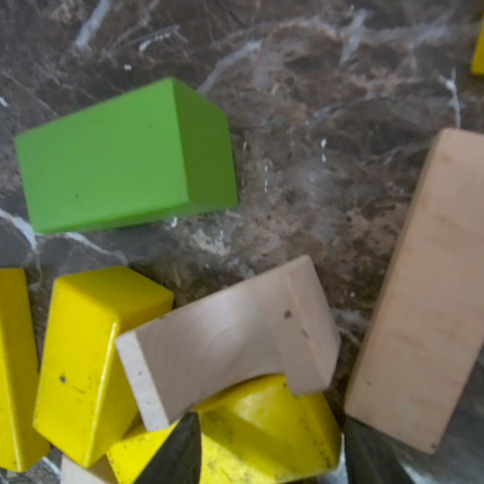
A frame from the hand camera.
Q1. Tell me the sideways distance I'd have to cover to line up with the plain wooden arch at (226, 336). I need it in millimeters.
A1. 15 mm to the left.

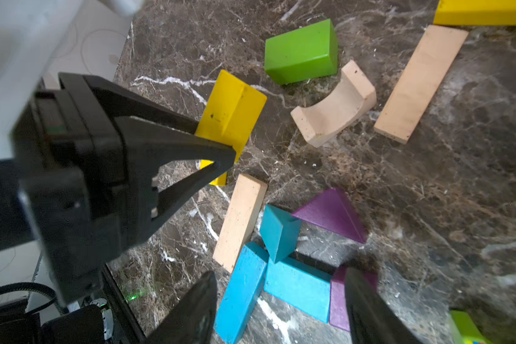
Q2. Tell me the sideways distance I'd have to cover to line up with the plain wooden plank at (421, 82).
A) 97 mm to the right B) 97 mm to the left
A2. A) 97 mm to the right

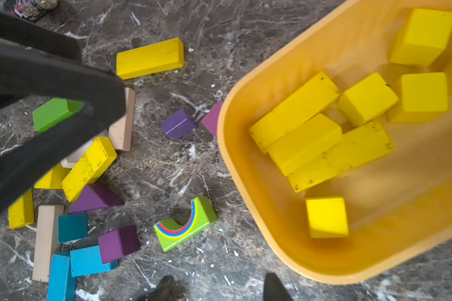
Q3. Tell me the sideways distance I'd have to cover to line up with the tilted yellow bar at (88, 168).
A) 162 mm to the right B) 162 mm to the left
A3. B) 162 mm to the left

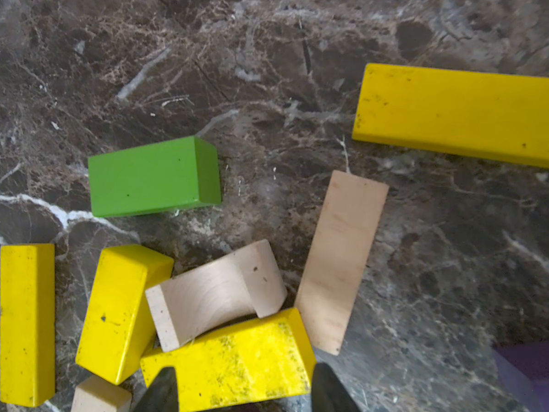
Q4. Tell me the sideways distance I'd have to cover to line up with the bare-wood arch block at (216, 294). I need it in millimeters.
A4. 15 mm to the left.

